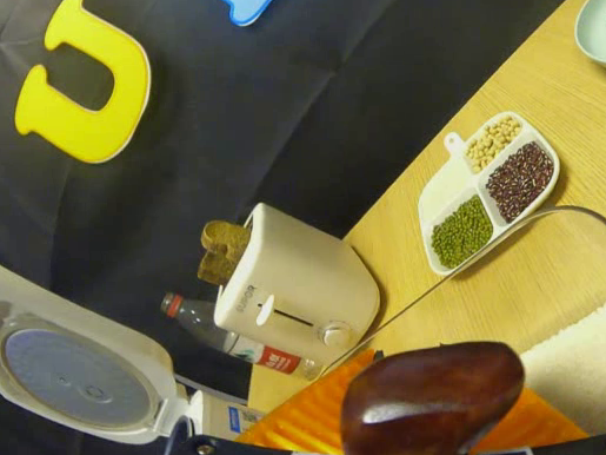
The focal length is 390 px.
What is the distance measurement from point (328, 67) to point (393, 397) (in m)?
0.560

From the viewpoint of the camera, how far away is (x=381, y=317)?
0.385m

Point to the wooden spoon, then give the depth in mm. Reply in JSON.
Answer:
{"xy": [428, 411], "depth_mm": 58}

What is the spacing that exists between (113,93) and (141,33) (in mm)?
125

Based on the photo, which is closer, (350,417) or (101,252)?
(350,417)

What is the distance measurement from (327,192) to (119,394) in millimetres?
478

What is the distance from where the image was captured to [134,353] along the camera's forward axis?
0.321 metres

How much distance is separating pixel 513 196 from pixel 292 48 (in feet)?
1.393

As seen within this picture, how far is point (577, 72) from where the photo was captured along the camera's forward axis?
0.276 meters

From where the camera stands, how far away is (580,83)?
0.266 metres

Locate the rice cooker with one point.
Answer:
(87, 370)

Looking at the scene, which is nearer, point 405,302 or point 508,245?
point 508,245

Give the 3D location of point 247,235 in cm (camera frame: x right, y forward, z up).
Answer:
(-6.1, 41.1, -1.0)

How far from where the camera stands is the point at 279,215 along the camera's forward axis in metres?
0.426

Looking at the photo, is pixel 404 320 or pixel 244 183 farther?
pixel 244 183

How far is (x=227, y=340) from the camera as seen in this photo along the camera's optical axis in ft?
1.384

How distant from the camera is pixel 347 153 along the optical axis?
0.601 metres

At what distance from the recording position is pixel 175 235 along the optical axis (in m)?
0.724

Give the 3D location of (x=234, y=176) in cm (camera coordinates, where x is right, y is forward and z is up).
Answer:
(-12.1, 64.5, 9.6)
